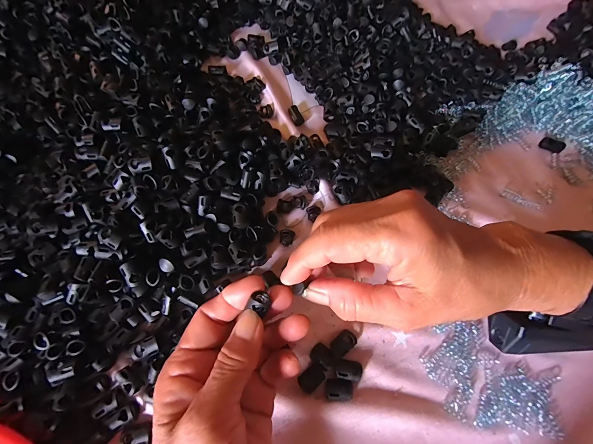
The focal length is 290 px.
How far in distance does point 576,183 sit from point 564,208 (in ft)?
0.105

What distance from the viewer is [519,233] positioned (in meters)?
0.186

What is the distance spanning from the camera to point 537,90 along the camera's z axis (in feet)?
1.017

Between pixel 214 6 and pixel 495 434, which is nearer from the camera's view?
pixel 495 434

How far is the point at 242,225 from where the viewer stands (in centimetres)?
24.7

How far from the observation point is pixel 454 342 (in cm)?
23.5

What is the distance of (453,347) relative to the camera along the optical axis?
0.233m

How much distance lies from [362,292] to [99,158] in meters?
0.261

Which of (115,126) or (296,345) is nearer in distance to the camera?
(296,345)

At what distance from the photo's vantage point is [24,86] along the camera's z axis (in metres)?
0.290

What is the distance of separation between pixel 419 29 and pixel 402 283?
29.5 centimetres

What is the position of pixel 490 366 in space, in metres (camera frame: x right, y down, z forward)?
(0.153, 0.114, 0.231)

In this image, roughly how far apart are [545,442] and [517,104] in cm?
30.2

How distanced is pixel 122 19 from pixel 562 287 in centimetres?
42.6

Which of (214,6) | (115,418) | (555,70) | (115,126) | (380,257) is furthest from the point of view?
(214,6)

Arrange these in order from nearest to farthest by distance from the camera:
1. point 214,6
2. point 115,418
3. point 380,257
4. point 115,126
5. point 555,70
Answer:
1. point 380,257
2. point 115,418
3. point 115,126
4. point 555,70
5. point 214,6

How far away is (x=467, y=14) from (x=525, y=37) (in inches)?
2.95

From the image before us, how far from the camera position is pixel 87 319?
0.224 metres

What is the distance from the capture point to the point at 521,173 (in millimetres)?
293

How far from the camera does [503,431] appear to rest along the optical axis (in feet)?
0.703

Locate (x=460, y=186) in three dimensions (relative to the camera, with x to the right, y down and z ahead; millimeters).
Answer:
(159, -34, 284)

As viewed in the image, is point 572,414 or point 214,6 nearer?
point 572,414

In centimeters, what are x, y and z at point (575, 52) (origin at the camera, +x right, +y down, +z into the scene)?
(31.3, -18.9, 32.9)
